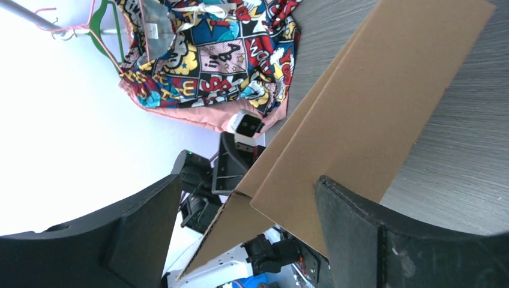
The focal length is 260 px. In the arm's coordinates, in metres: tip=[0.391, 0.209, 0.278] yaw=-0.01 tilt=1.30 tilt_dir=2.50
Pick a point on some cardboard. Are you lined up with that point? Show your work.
Cardboard: pixel (347, 136)
Where the gripper would land if lowered vertically: (270, 175)
Gap right in the image ≈ 0.011 m
Gap up in the image ≈ 0.022 m
Image right, in the arm's axes = (cos(yaw), sin(yaw)) = (cos(-0.01), sin(-0.01)) = (1.000, -0.010)
Image up, in the arm's axes = (-sin(yaw), cos(yaw)) = (0.010, 1.000)
Move = gap right · image right + gap up · image up = 0.011 · (1.000, -0.010) + 0.022 · (0.010, 1.000) = (0.011, 0.022) m
Goal = tip + move = (0.391, 0.209) + (0.011, 0.022) = (0.402, 0.231) m
Distance to move = √(0.011² + 0.022²) = 0.025 m
Lined up (within 0.02 m)? 0.025 ≥ 0.02, so no
